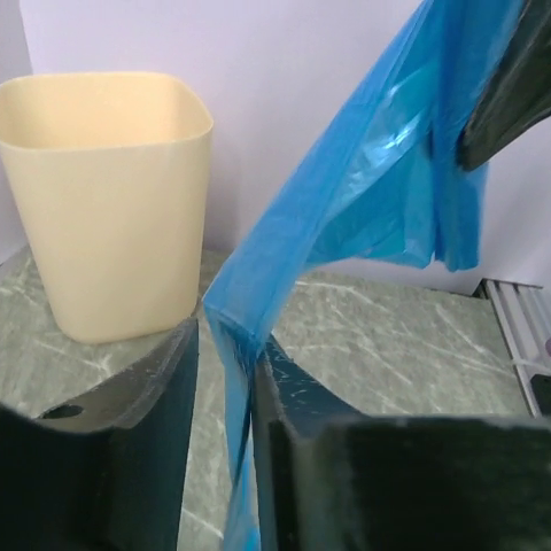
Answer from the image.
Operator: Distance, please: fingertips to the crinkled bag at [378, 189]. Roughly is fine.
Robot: The fingertips are 3 in from the crinkled bag.
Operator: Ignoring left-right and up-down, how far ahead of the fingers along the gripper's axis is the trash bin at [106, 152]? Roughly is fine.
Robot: It's 10 in.
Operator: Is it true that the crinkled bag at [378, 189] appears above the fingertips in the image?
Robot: Yes.
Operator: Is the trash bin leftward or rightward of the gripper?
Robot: Left.
